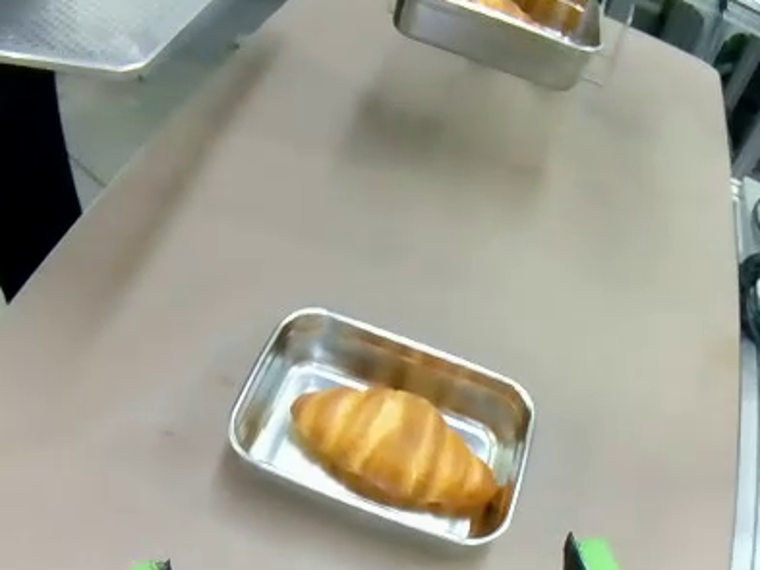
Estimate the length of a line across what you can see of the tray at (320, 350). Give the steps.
Actual size ~ 19.2 cm
Edge pixels: (248, 377), (521, 476)
Size in pixels = sqrt((521 - 248)**2 + (476 - 377)**2) = 290 px
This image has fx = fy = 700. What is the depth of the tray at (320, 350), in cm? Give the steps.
Depth = focal length * actual size / size in pixels = 700 * 19.2 / 290 = 46.3 cm
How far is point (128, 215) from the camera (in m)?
0.579
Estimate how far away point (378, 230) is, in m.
0.610
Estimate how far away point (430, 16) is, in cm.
53.2
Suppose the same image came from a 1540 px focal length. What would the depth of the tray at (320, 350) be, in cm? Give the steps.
Depth = focal length * actual size / size in pixels = 1540 * 19.2 / 290 = 102.0 cm
